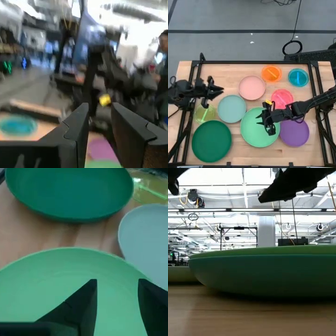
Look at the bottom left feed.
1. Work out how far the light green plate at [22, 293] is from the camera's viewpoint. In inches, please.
8.7 in
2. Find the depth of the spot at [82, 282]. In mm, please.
239 mm
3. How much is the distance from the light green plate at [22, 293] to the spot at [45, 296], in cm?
2.7 cm
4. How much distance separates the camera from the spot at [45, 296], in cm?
22.6 cm
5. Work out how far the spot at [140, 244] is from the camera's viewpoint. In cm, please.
30.0 cm
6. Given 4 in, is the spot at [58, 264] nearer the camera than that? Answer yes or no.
No
